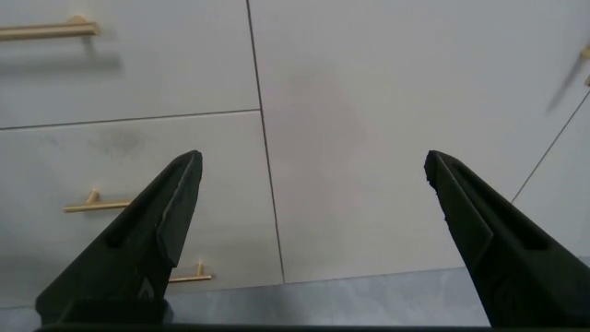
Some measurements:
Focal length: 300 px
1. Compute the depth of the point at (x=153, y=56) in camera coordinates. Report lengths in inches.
11.5 inches
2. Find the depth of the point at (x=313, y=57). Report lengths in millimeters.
307 millimeters
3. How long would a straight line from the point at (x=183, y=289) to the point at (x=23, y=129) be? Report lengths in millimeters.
494 millimeters
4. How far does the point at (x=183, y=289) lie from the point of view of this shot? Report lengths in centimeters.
70.3 centimeters
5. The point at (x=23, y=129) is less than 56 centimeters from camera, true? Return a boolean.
true
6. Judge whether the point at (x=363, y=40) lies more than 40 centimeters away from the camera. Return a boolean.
false
